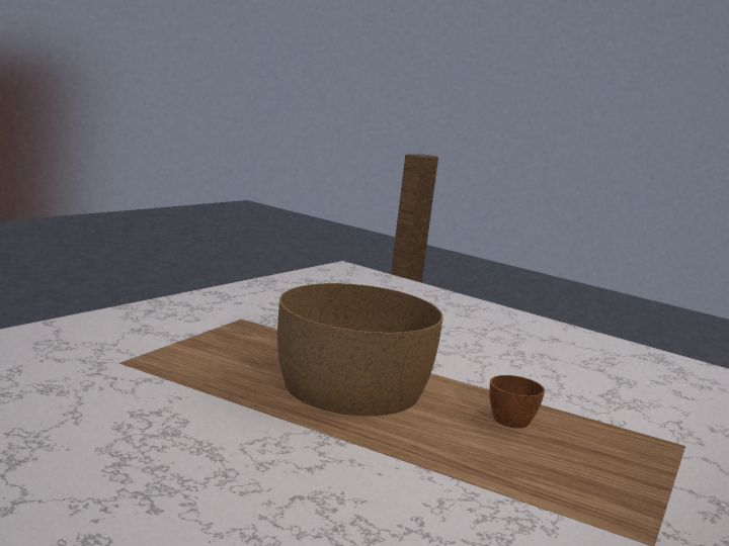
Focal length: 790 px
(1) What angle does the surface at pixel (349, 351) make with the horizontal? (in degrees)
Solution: ~89°
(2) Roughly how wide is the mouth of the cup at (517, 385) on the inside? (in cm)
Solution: ~6.5cm
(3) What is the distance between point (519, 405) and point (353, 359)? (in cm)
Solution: ~21.5cm
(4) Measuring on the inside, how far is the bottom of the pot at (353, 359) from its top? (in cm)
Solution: ~10.8cm
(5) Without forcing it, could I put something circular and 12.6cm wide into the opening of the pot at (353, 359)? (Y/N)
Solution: Y
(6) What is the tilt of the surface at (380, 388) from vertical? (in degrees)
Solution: ~10°
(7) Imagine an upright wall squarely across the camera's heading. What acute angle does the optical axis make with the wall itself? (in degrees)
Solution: ~76°
